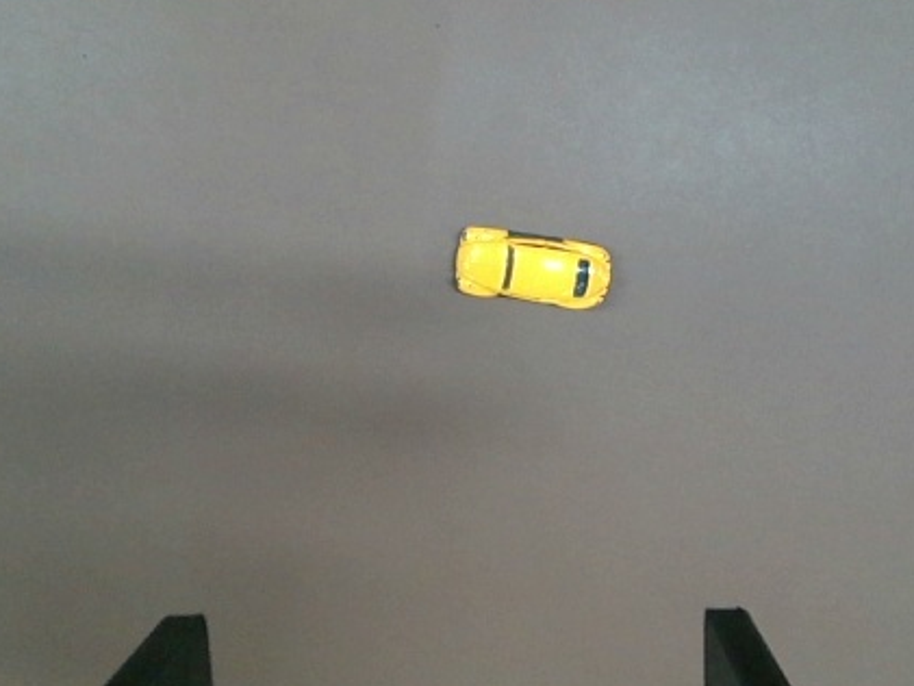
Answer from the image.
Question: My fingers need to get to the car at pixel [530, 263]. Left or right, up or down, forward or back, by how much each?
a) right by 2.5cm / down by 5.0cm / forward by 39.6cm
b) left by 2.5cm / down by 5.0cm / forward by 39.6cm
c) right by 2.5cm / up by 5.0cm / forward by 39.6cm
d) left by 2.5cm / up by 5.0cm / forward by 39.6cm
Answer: c)

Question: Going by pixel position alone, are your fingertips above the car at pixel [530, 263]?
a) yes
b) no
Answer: b)

